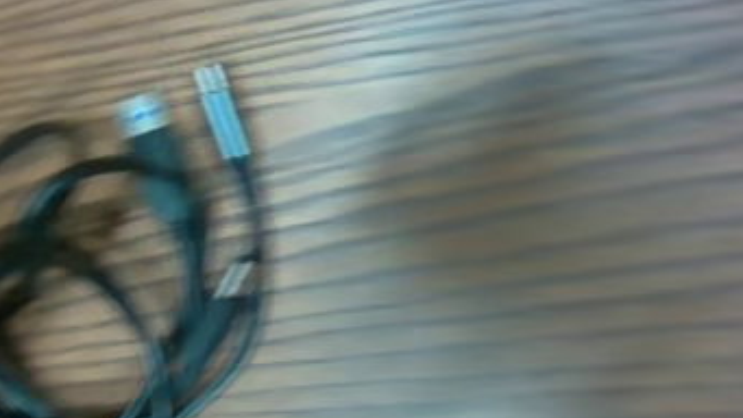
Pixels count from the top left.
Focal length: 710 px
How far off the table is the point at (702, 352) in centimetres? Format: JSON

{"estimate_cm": 0.0}

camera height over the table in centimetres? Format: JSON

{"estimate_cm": 20.8}

